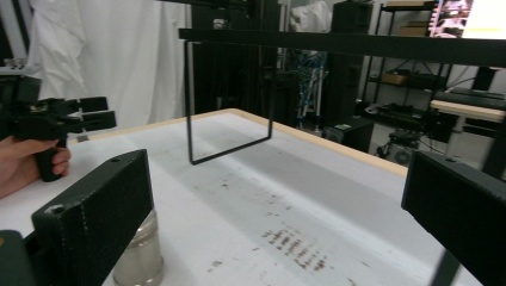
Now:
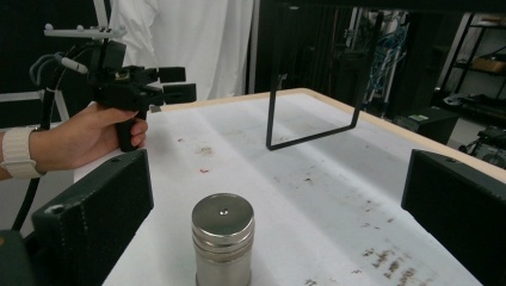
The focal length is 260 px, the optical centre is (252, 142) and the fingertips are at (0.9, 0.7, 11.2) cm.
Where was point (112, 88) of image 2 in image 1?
[28, 121]
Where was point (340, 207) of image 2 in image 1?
[249, 203]
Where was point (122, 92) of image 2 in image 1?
[38, 123]
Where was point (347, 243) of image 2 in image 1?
[251, 230]
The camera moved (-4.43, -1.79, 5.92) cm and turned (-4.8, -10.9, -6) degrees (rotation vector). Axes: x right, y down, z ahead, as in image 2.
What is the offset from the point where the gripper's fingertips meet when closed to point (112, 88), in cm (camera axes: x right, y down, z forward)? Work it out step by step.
Match in image 1: (28, 121)
Lens distortion: small
Corrected for the turn = (28, 121) rotated by (4.8, 10.9, 6) degrees = (105, 85)
Parallax in x = 105 - 112 = -7 px, too small to triangulate
Estimated depth ≈ 29.6 cm
Right of the camera ≈ -16.1 cm
Down from the camera ≈ -6.1 cm
From the fingertips = (right, down, depth) - fingertips = (-16.1, -6.1, 29.6) - (0.9, 0.7, 11.2) = (-17.0, -6.8, 18.4) cm
Is that point where the fingertips would close? no
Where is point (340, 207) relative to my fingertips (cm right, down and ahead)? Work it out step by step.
Match in image 1: (249, 203)
Lens distortion: small
Corrected for the turn = (249, 203) rotated by (4.8, 10.9, 6) degrees = (293, 183)
Parallax in x = 293 - 340 = -47 px
Pixels from centre = 293 - 252 = 41 px
Depth = (focal length × move right - pixels from centre × move ahead) / parallax = (260 × (-4.43) - 41 × 5.92) / (-47) = (-1151.8 - 242.72) / (-47) = -1394.52 / (-47) = 29.7 cm
Right of the camera = (x - centre x) × depth / focal length = (340 - 252) × 29.7 / 260 = 10.1 cm
Down from the camera = (y - centre y) × depth / focal length = (207 - 142) × 29.7 / 260 = 7.4 cm
From the fingertips = (right, down, depth) - fingertips = (10.1, 7.4, 29.7) - (0.9, 0.7, 11.2) = (9.2, 6.7, 18.5) cm
Is that point where the fingertips would close? no
